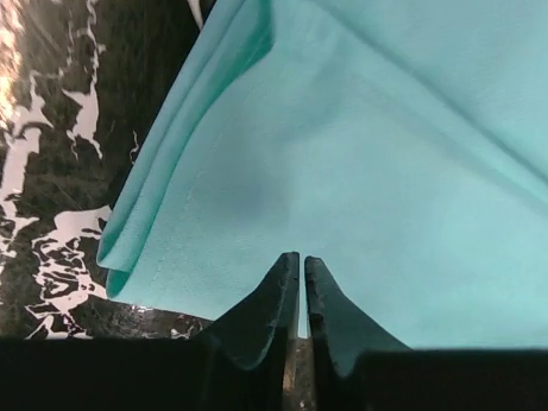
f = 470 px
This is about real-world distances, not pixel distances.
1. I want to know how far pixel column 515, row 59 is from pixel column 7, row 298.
roughly 198mm
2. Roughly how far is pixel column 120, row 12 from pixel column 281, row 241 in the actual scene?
roughly 94mm
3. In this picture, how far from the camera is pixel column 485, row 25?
roughly 146mm
